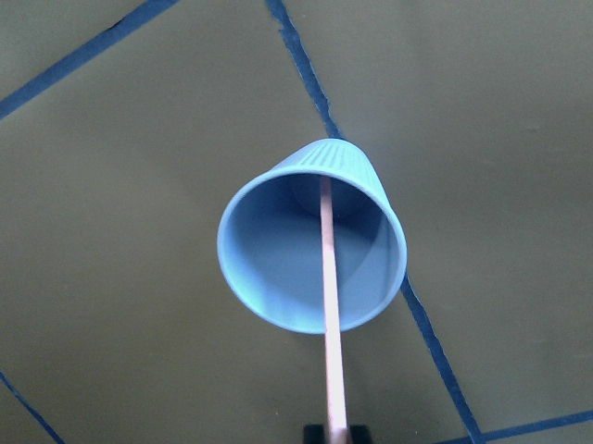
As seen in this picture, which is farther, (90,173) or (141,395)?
(141,395)

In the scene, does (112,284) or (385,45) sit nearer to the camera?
(385,45)

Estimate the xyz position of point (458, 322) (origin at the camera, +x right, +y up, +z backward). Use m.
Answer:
(0.116, -0.074, -0.311)

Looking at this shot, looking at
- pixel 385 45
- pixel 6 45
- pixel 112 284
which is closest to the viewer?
pixel 385 45

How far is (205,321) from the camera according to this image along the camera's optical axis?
34.9cm

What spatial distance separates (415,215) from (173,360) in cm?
24.0

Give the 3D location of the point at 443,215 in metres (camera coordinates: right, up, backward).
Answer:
(0.095, 0.004, -0.281)

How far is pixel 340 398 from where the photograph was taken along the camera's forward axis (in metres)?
0.157

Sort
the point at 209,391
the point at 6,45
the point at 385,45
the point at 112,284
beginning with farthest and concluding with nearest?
the point at 209,391 > the point at 112,284 > the point at 6,45 > the point at 385,45

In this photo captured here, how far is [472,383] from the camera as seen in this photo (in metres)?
0.330

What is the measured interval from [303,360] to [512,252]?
7.03 inches

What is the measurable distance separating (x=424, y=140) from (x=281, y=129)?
9.0 centimetres

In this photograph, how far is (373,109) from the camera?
10.28 inches

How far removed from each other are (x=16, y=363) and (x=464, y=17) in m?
0.470

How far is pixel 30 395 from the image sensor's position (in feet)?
1.388

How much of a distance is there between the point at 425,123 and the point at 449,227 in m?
0.071

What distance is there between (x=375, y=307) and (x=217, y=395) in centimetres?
24.4

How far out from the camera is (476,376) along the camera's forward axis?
0.327 m

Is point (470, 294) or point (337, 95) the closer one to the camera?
point (337, 95)

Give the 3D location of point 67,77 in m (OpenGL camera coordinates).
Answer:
(-0.153, 0.095, -0.284)

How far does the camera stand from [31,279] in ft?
1.183

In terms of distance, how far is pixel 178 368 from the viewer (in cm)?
37.5

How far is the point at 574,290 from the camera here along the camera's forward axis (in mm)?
287
